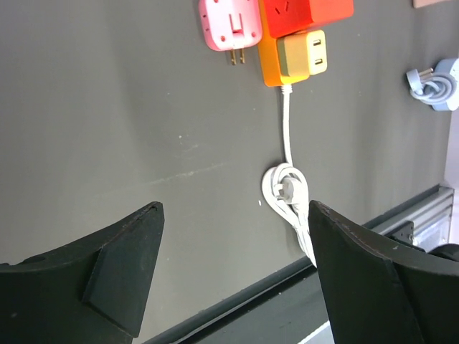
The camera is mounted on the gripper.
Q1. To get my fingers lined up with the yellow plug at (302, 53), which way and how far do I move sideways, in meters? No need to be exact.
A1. Right: 0.07 m

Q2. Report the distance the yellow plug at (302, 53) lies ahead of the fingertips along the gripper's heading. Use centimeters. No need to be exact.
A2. Approx. 19 cm

